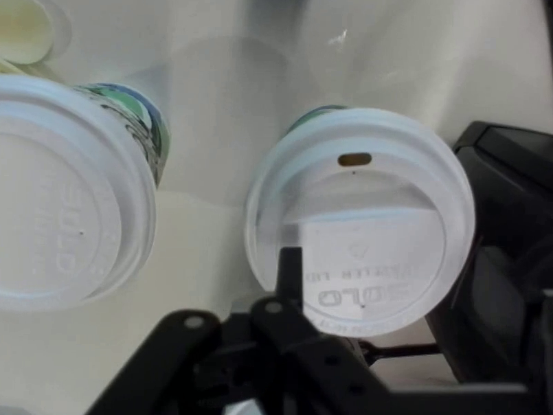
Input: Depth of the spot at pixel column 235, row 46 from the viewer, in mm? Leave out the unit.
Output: 279
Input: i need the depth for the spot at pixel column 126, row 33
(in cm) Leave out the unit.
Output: 27.6
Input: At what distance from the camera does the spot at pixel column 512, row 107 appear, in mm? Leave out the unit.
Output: 291
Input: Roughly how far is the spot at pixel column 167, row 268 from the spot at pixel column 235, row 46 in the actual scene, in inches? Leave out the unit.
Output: 5.8
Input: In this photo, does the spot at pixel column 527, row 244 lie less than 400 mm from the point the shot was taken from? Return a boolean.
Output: True
